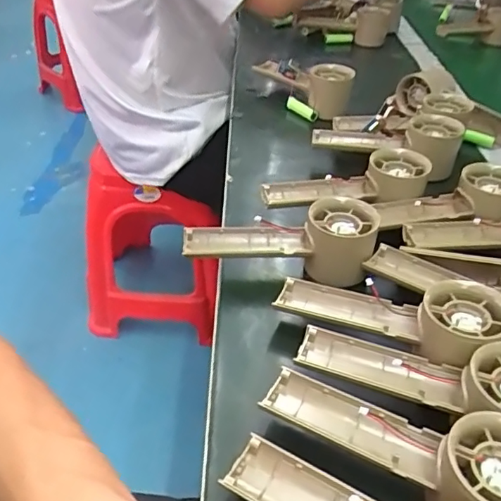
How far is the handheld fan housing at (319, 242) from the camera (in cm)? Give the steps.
Edges: (184, 229), (362, 265)
Physical size ≈ 15.3 cm
Apparent size = sqrt((362 - 184)^2 + (265 - 229)^2) = 182 px
Focal length ≈ 530 px
Distance = focal length * physical size / apparent size = 530 * 15.3 / 182 = 44.6 cm
